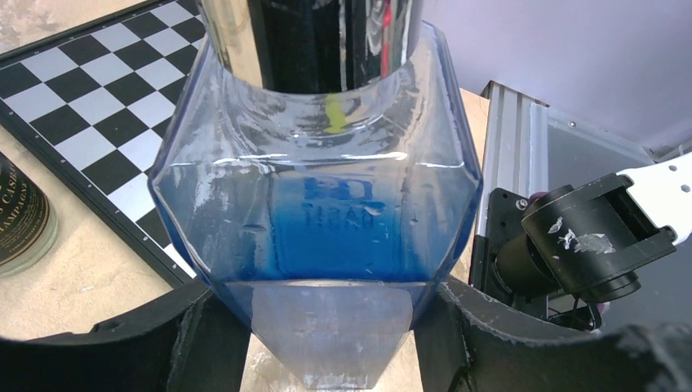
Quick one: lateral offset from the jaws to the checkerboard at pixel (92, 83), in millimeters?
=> left: 253 mm
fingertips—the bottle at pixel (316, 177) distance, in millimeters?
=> approx. 91 mm
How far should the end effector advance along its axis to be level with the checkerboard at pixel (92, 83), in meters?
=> approx. 0.240 m
